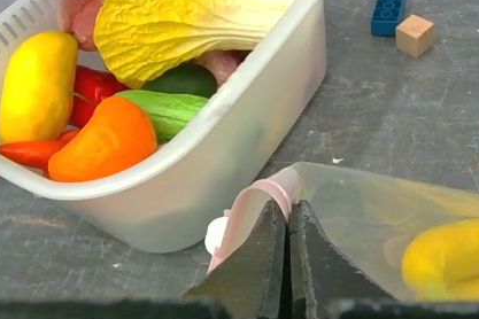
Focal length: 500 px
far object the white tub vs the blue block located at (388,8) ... the blue block
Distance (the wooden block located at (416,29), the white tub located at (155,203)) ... 13.1 inches
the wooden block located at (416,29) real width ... 1.7 inches
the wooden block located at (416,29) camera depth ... 20.9 inches
